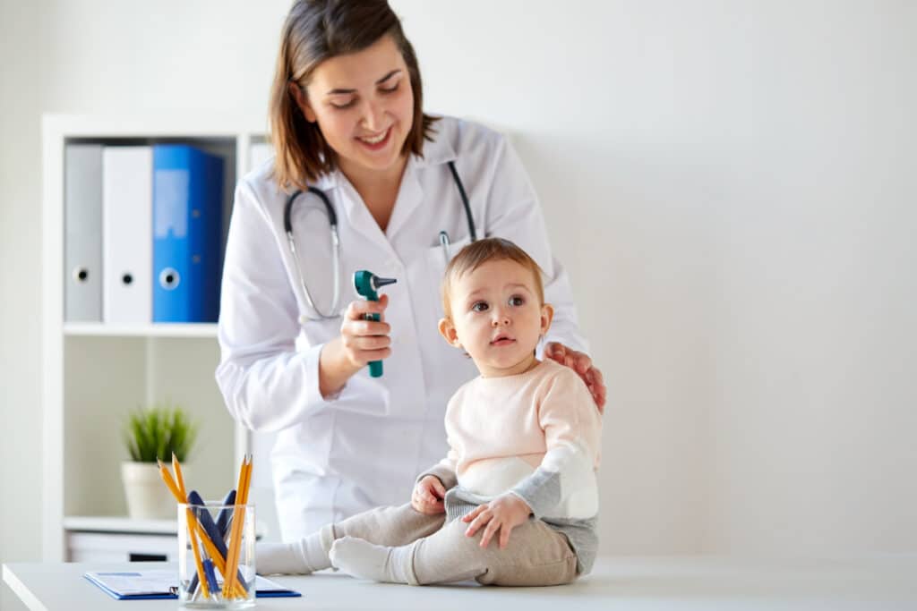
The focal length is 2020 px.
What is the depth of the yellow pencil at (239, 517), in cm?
177.7
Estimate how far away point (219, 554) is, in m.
1.767
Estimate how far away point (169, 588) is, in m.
1.842
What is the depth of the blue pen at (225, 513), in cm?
178.5
